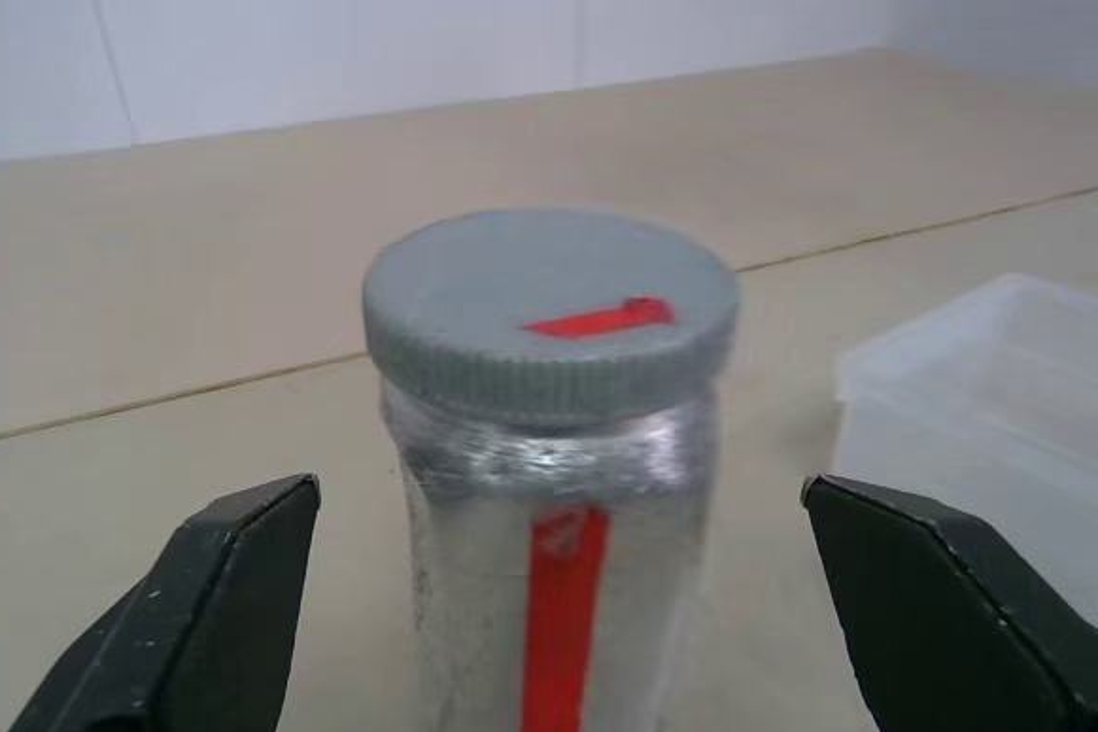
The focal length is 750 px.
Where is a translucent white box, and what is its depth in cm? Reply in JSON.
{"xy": [970, 401], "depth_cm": 25.5}
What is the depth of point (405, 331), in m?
0.083
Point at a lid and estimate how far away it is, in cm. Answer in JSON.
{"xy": [507, 316], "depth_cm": 8.5}
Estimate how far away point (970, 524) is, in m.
0.077
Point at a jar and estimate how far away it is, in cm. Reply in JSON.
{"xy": [550, 345], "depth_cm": 8.0}
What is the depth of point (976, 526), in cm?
7.6
